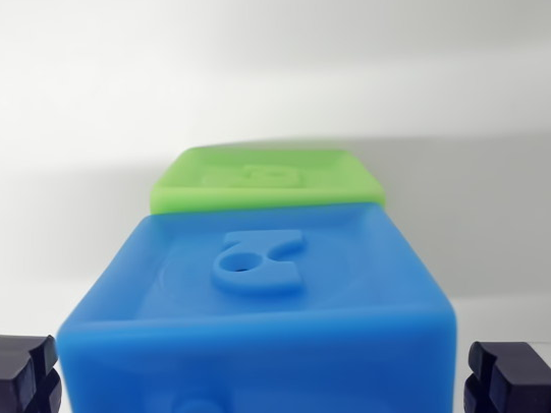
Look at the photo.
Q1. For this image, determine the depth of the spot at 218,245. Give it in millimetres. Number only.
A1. 97

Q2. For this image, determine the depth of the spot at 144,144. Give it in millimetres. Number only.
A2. 165

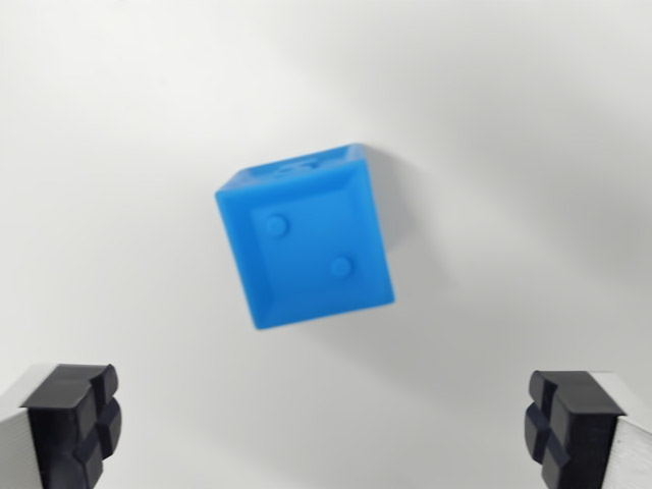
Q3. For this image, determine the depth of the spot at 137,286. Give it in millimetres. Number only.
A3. 240

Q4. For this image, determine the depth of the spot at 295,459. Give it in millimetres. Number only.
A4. 266

